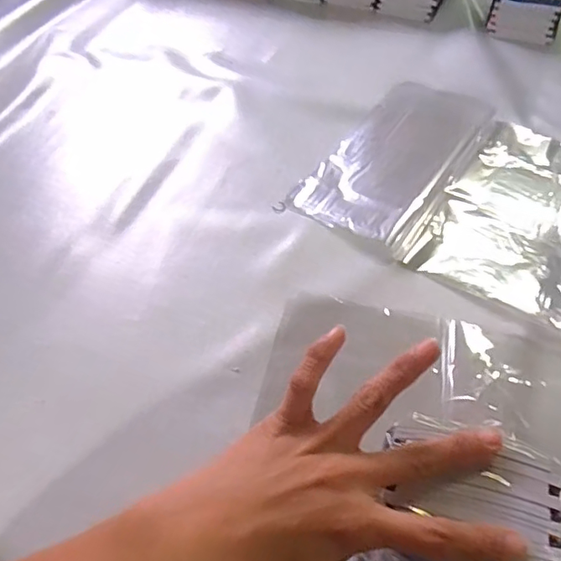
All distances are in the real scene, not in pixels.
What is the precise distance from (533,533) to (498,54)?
2.162 feet

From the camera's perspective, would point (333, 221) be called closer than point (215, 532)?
No

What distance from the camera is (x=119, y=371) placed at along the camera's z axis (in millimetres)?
472

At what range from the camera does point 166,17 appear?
0.83 m

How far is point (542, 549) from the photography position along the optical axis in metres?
0.25

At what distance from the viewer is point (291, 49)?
770 millimetres

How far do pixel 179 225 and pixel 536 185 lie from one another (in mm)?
393

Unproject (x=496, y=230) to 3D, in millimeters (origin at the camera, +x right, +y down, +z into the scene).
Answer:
(224, -52, 532)

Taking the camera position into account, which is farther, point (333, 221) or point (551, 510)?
point (333, 221)

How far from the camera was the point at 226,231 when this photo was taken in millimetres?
562

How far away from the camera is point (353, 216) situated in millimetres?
549

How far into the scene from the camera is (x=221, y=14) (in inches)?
32.89

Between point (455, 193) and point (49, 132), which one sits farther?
point (49, 132)

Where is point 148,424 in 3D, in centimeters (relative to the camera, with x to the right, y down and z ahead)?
(-10.7, 11.7, 44.2)

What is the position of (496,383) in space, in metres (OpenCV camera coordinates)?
(0.180, 0.086, 0.434)

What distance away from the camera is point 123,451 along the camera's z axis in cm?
42.9

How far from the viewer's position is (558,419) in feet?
1.36

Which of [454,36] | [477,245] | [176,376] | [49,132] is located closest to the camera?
[176,376]

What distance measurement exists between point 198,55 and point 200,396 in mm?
539

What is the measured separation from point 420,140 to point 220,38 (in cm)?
38.5

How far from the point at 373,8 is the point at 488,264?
0.50 meters

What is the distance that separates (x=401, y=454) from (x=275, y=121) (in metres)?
0.50

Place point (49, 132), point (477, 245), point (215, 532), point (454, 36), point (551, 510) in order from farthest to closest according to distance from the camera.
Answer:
1. point (454, 36)
2. point (49, 132)
3. point (477, 245)
4. point (551, 510)
5. point (215, 532)
